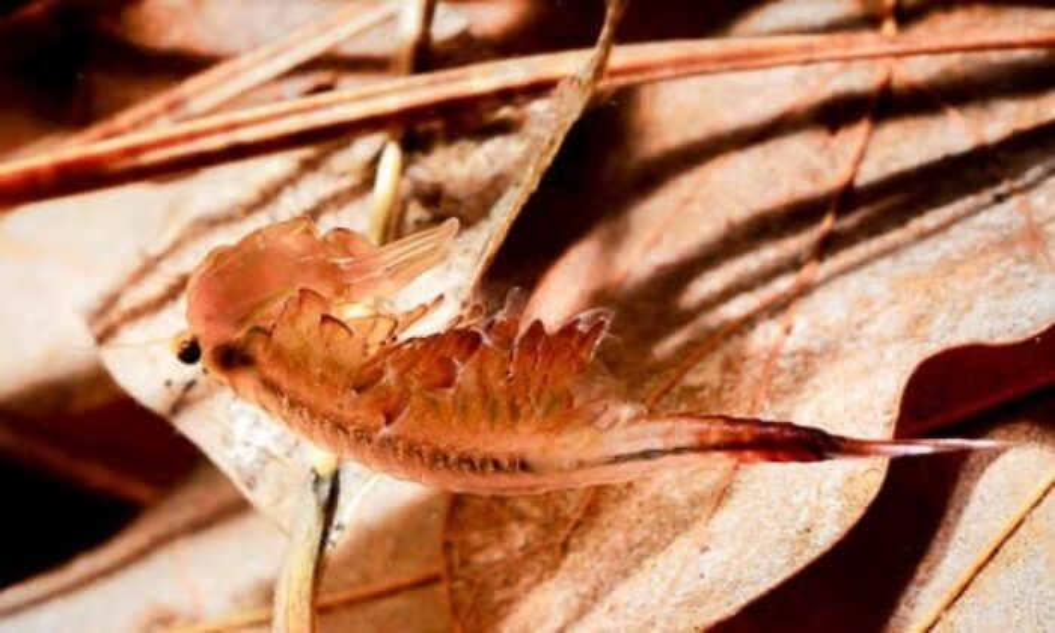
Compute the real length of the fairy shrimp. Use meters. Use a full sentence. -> The length of the fairy shrimp is about 0.022 m.
